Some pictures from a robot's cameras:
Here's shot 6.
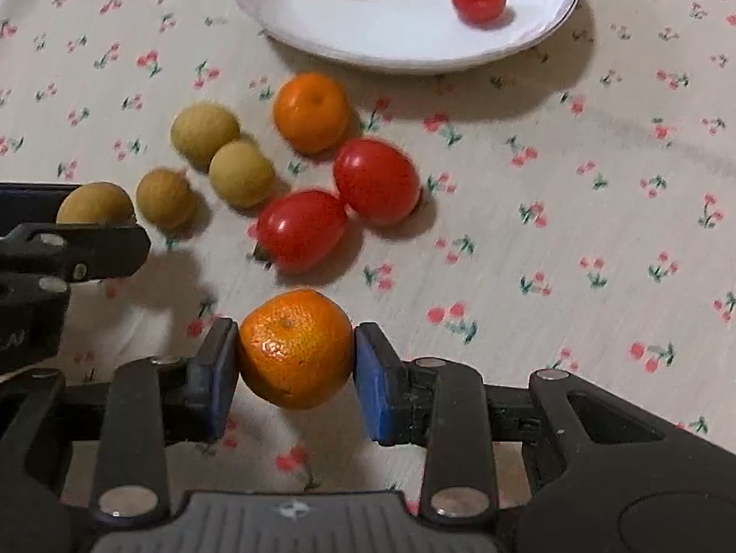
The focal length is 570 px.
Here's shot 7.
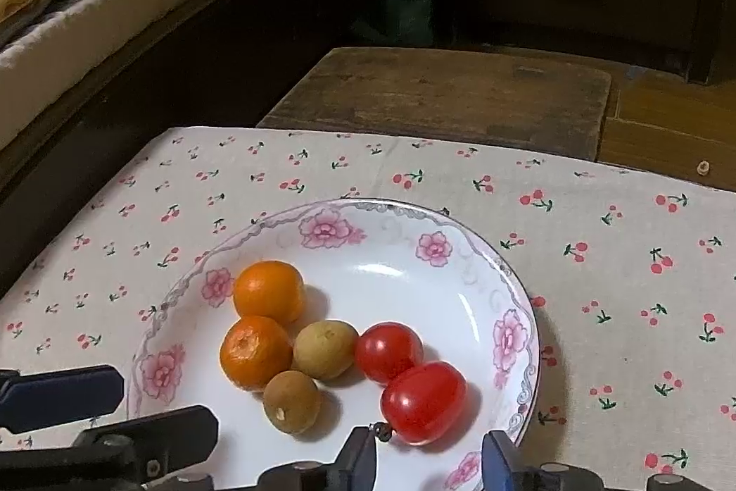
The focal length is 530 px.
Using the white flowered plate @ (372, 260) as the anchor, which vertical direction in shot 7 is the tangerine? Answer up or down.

Down

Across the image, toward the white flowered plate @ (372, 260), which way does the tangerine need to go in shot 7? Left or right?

Right

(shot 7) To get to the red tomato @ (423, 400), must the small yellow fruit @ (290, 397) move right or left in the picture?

Right

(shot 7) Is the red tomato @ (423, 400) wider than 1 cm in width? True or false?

True

